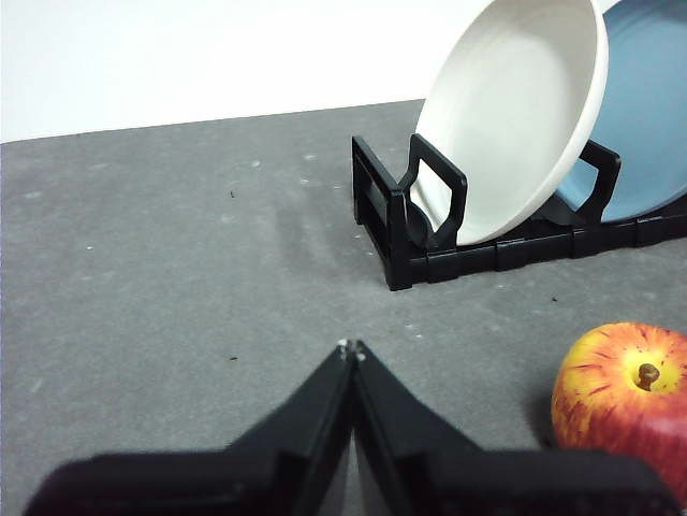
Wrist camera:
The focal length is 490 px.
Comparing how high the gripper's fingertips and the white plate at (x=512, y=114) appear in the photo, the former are lower.
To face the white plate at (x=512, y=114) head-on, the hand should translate 12.4 centimeters to the right and 4.4 centimeters up.
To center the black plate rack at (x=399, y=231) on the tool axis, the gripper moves 3.4 centimeters to the right and 2.9 centimeters down.
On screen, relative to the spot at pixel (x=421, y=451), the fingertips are higher.
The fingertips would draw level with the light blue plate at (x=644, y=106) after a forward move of 30.0 centimeters.
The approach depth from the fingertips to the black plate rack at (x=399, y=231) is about 20.8 centimeters.
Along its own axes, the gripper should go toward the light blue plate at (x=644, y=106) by 23.8 centimeters to the right and 4.8 centimeters up.
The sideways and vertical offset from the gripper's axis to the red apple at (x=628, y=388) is 10.8 centimeters to the right and 4.3 centimeters down.
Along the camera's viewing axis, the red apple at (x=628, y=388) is 19.1 centimeters out.
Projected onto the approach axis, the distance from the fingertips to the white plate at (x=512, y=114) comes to 27.9 centimeters.
